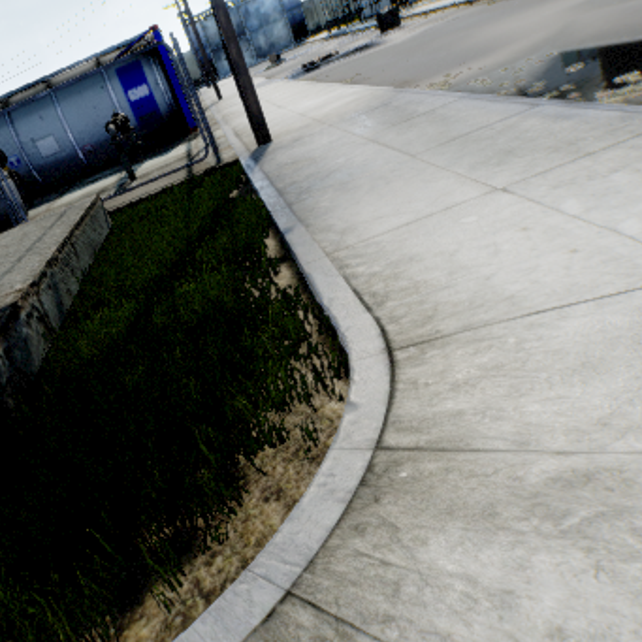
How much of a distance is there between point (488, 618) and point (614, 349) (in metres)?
1.34

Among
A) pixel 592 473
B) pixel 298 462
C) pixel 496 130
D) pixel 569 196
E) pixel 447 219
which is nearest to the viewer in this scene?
pixel 592 473

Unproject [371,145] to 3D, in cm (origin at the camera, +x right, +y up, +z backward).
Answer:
(55, 210, -748)

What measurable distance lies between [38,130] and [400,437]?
1750cm

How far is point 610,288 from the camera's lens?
3.05 m

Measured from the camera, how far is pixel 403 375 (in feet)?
9.49

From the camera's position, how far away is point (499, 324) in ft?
9.99

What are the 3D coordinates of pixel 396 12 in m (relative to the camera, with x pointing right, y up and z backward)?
(3.17, 14.06, -28.65)

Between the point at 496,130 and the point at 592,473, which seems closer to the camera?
the point at 592,473

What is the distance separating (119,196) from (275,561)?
10401mm

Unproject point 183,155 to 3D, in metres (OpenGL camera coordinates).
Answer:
(-3.17, 3.77, -13.41)

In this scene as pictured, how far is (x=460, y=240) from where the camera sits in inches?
161

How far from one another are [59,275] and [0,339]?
184 centimetres

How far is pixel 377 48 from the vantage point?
22.6 metres

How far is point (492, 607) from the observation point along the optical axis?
1.76m

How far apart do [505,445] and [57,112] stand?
1768 centimetres

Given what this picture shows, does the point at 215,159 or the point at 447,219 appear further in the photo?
the point at 215,159

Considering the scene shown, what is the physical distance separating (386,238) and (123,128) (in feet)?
38.2

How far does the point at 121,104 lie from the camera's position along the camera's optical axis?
16.8m

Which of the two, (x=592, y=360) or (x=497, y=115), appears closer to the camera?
(x=592, y=360)

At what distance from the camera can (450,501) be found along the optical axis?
2135mm

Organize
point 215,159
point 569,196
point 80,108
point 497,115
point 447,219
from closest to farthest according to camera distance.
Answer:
point 569,196
point 447,219
point 497,115
point 215,159
point 80,108

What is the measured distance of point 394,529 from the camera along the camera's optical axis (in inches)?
82.0
